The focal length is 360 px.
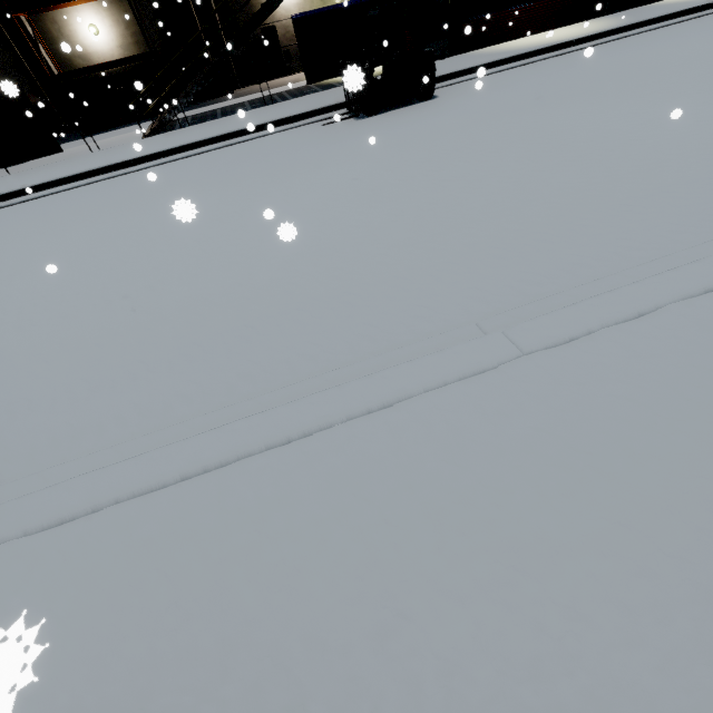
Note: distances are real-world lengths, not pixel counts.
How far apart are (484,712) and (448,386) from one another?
1.82 m

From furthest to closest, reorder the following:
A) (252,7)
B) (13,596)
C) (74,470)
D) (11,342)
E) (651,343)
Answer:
(252,7)
(11,342)
(74,470)
(651,343)
(13,596)

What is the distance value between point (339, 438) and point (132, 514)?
5.01 feet

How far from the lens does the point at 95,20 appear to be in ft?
53.1

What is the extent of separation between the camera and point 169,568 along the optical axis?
2.18 m

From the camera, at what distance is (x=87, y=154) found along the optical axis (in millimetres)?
12422

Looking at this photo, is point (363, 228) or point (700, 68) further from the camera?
point (700, 68)

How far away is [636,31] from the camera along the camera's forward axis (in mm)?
12125

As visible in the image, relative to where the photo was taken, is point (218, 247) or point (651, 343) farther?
point (218, 247)

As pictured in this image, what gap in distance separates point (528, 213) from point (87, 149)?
55.1ft

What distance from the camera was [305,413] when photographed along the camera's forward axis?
278 cm

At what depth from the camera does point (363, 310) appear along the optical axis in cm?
408

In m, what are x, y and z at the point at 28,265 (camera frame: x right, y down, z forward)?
(-6.27, -1.74, 6.81)

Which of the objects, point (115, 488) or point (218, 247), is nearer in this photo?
point (115, 488)

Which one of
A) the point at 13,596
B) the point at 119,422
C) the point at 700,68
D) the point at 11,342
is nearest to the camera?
the point at 13,596

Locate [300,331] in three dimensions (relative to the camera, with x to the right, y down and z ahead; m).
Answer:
(-0.63, -0.28, 4.00)

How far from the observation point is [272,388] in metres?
3.46

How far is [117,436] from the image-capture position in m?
3.36

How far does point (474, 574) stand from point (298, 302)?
3.40 metres

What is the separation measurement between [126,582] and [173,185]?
9.35 m

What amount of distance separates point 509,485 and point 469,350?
1.16 meters

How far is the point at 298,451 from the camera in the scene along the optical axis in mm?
2607

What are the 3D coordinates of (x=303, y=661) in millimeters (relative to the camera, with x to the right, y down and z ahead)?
(-262, 1510, 1767)
